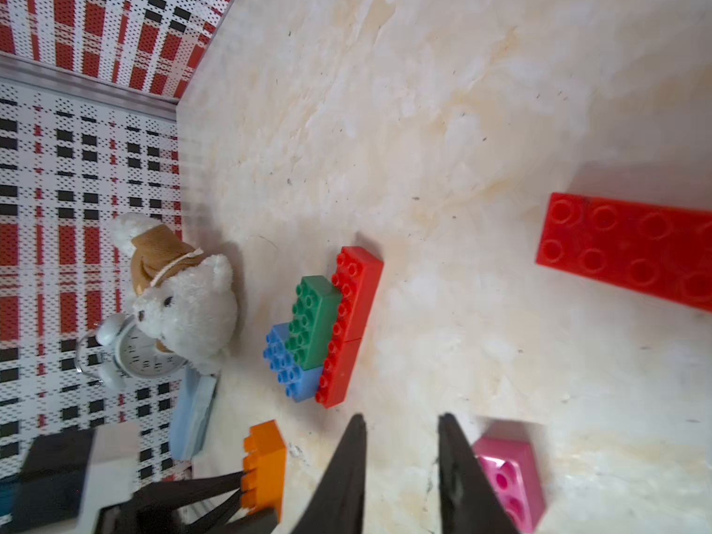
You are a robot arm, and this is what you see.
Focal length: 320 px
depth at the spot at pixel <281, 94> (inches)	14.3
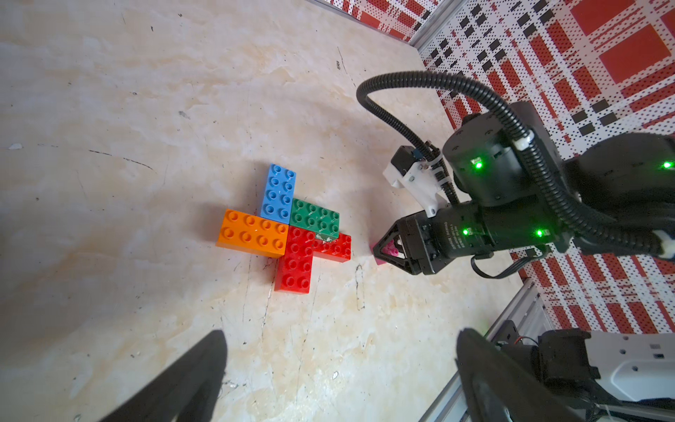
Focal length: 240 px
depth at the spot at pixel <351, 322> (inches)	11.9
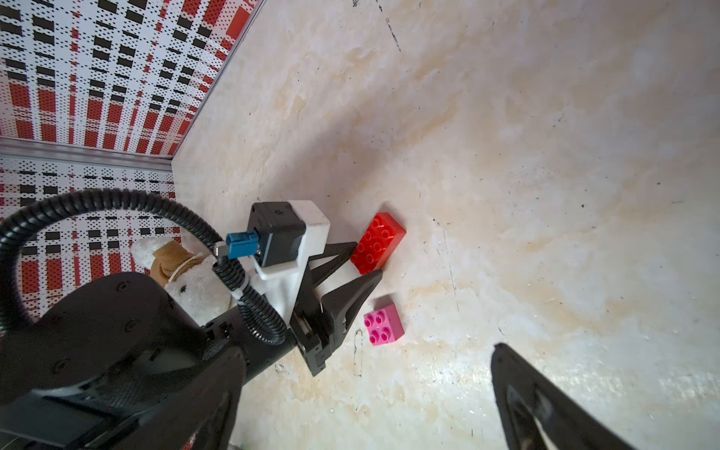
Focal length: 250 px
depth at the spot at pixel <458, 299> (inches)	9.2
